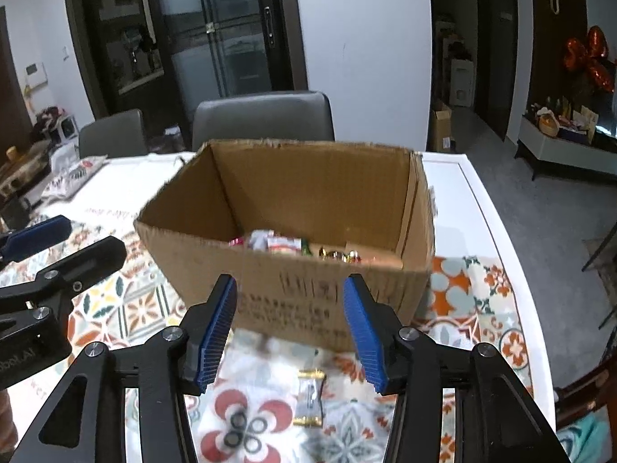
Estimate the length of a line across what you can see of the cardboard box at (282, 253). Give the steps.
Actual size: about 19.5 cm
Opposite edges: (277, 336), (290, 142)
Apparent size = sqrt((290 - 277)^2 + (336 - 142)^2) = 194 px
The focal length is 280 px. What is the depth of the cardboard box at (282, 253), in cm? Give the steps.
Distance = focal length * actual size / apparent size = 280 * 19.5 / 194 = 28.1 cm
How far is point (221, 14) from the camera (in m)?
1.167
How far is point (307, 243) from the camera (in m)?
0.357
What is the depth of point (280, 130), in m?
0.640
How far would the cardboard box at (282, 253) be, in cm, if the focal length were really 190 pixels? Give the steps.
Distance = focal length * actual size / apparent size = 190 * 19.5 / 194 = 19.1 cm
